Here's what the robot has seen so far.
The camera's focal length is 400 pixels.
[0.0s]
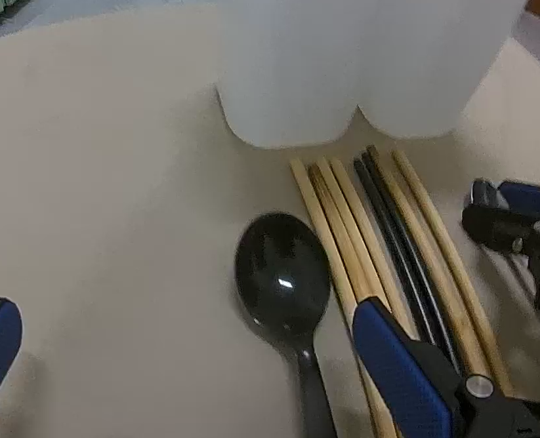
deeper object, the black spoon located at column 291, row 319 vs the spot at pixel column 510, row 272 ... The spot at pixel column 510, row 272.
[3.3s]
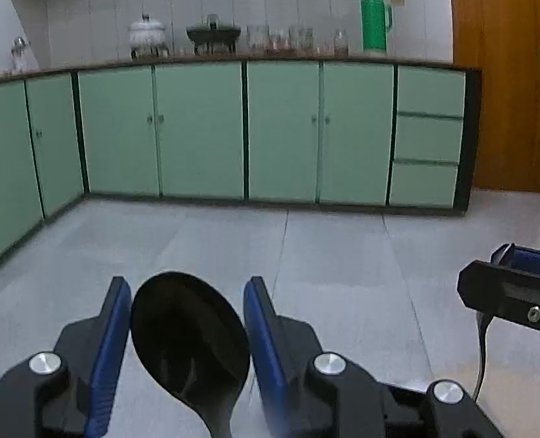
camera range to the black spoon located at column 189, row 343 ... 4.3 inches.
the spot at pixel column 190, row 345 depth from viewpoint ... 4.3 inches.
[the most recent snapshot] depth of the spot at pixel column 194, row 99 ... 74.0 inches.
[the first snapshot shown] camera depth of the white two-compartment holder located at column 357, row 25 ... 5.2 inches.
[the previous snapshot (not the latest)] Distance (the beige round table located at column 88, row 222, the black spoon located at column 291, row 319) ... 3.6 inches.
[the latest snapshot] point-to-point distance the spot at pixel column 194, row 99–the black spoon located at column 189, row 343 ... 74.9 inches.
